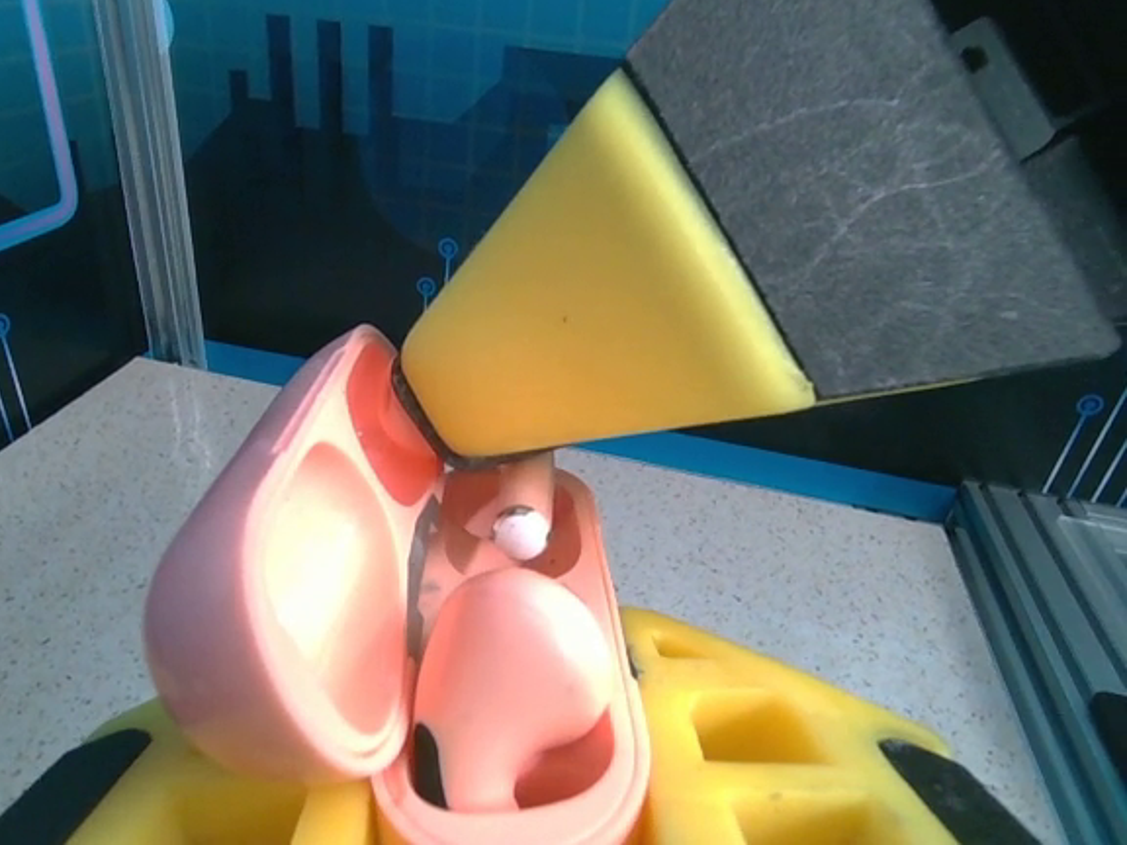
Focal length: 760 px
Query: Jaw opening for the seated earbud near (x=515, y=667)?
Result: around 1.4 cm
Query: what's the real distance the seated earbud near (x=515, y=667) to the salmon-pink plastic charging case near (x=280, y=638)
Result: around 1.7 cm
